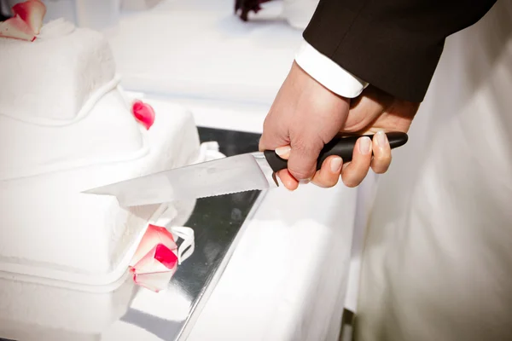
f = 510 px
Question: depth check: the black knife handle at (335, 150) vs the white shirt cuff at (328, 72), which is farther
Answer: The black knife handle, by depth.

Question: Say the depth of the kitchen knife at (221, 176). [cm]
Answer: 48.7 cm, roughly.

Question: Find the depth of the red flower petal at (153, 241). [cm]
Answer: 48.4 cm, roughly.

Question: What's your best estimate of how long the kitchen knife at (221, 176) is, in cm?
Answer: 31.2 cm.

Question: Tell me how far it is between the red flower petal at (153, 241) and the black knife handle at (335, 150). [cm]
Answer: My estimate is 19.6 cm.

